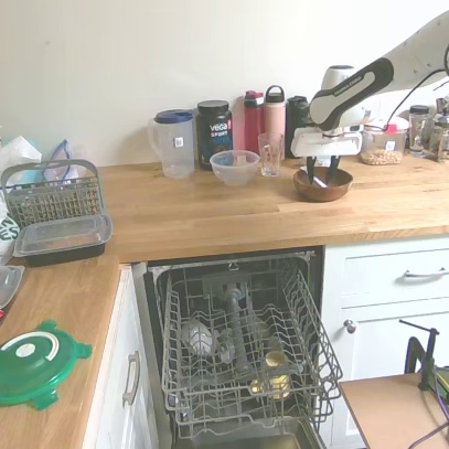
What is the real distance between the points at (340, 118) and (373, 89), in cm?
12.2
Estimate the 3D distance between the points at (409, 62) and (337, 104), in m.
0.18
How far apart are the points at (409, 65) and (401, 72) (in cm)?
2.0
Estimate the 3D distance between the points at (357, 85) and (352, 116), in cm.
11.3
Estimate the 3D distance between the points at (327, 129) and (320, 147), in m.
0.17
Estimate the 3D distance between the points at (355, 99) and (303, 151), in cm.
28.8
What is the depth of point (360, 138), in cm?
121.8
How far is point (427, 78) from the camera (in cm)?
86.2
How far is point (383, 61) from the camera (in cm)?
88.7
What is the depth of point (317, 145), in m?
1.22
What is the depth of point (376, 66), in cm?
89.6
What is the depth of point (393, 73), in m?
0.88
